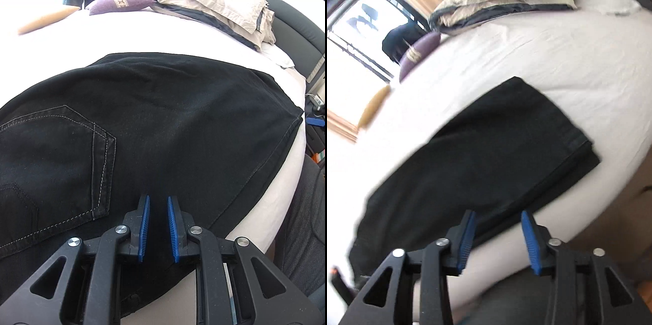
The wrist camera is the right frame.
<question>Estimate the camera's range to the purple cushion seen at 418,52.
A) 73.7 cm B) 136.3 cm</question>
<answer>A</answer>
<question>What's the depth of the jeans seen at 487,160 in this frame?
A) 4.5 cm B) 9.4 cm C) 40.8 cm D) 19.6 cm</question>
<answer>D</answer>
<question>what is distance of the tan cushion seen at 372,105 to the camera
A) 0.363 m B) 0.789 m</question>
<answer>B</answer>
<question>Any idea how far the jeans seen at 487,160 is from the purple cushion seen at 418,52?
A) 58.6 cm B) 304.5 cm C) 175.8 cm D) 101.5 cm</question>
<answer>D</answer>
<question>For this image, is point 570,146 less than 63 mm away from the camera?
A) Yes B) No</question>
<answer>B</answer>
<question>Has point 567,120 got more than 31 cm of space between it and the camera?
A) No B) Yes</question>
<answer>A</answer>
